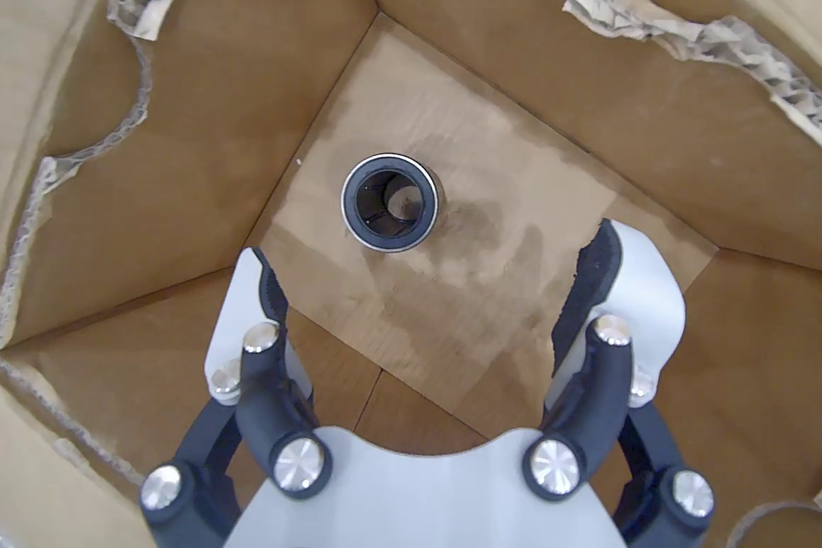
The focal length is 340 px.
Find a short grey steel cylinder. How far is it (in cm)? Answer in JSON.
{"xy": [392, 200], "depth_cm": 24.2}
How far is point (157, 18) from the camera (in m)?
0.100
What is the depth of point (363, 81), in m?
0.232
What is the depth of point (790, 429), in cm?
12.8
